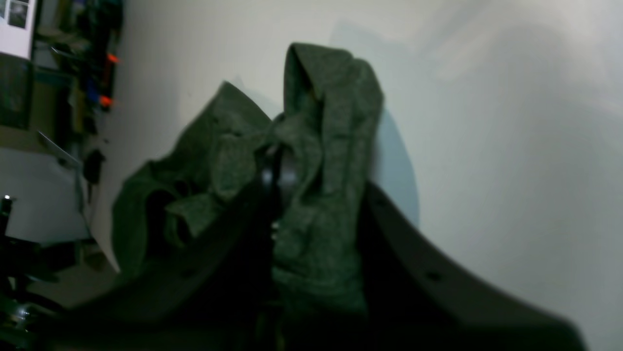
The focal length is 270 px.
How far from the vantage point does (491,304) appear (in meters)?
0.049

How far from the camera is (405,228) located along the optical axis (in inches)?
3.00

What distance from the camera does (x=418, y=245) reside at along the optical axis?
0.069 meters
